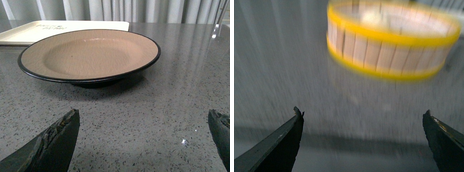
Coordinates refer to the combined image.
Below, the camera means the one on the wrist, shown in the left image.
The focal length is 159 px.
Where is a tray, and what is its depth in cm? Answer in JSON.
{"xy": [23, 30], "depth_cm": 54.3}
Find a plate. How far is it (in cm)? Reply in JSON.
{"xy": [89, 54], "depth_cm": 31.4}
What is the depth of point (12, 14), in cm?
70.6
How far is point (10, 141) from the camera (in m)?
0.162
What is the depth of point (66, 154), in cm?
8.4
